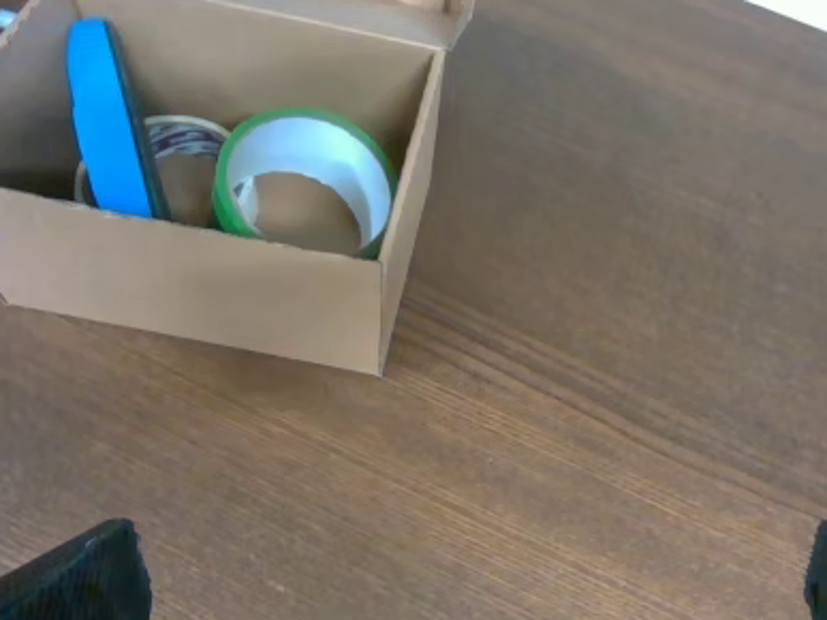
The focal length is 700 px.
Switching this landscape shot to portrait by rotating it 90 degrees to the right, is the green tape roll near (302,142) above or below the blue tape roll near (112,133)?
below
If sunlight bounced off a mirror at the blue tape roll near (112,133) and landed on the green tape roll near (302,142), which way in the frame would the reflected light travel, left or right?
right
